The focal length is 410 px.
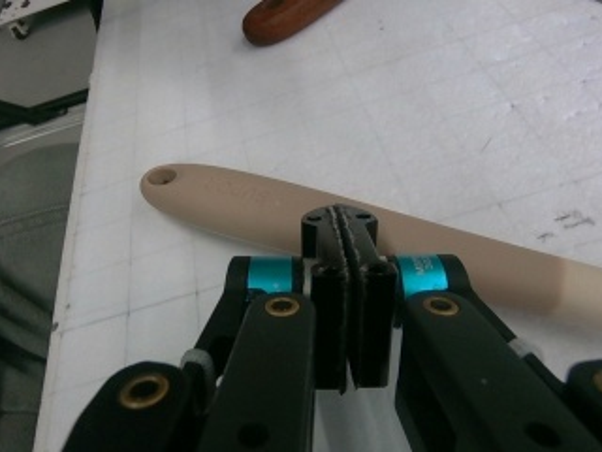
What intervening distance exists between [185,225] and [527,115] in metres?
0.12

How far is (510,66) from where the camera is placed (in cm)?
15.3

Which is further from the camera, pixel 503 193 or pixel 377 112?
pixel 377 112

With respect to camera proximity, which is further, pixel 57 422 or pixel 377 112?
pixel 377 112

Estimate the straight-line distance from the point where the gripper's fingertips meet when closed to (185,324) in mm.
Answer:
49

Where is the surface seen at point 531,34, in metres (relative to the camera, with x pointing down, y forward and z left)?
(-0.074, 0.159, -0.090)

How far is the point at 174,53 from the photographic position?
207 mm

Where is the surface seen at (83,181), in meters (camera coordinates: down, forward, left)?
(-0.019, 0.169, 0.091)

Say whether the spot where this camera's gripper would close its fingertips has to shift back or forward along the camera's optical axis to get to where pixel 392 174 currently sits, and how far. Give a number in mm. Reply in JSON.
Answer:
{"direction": "forward", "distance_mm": 24}

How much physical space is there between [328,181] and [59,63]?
1786 millimetres

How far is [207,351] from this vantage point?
70 millimetres

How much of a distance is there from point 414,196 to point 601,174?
0.05m

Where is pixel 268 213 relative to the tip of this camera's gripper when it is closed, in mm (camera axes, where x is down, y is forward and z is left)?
(-10, 4, 16)

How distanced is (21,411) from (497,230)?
238 millimetres

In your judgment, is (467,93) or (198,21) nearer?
(467,93)

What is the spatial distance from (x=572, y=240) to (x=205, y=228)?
107mm

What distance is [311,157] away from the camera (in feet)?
0.49

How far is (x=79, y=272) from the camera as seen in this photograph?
0.14 m

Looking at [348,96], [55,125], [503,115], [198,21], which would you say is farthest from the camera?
[55,125]

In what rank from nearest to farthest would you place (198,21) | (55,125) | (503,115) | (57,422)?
1. (57,422)
2. (503,115)
3. (198,21)
4. (55,125)

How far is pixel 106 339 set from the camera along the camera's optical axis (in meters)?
0.13

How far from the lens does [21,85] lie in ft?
4.93

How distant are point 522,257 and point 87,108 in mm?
198

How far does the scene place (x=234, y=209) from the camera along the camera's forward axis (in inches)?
4.82

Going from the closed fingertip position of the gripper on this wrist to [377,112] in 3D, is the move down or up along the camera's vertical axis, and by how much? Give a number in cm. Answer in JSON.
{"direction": "up", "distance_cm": 4.9}

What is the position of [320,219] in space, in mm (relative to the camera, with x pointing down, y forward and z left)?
(-1, 92, -4)

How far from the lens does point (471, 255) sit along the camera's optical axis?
0.283 ft
